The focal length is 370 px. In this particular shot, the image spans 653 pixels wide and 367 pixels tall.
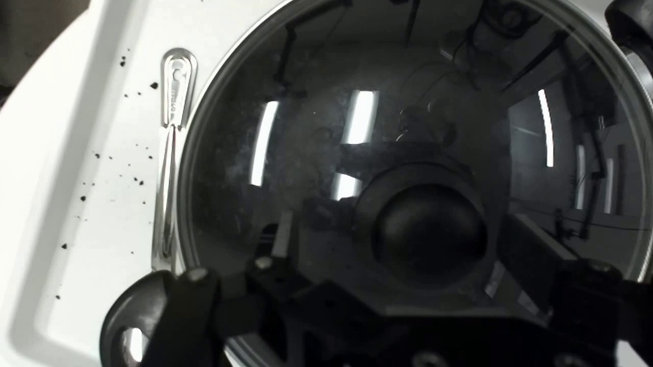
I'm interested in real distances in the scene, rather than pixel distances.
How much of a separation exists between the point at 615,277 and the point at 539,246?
0.079ft

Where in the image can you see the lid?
[306,152]

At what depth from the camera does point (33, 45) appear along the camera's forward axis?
3.863 feet

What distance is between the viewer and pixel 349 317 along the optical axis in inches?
3.42

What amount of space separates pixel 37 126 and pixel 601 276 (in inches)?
16.35

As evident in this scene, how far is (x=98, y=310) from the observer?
34.7 centimetres

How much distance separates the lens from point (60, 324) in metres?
0.350

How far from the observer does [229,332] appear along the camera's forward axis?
0.112 m

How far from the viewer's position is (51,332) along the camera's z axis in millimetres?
350

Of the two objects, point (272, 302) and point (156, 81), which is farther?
point (156, 81)

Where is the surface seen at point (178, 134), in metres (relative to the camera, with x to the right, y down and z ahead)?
(-0.130, -0.045, 0.328)

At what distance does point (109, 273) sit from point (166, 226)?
7.1cm

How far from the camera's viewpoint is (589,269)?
115mm

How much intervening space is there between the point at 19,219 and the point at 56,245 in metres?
0.046

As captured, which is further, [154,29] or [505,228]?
[154,29]

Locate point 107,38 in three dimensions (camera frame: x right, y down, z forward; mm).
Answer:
(-182, -121, 310)

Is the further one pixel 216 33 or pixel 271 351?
pixel 216 33

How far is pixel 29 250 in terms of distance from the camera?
1.059 ft
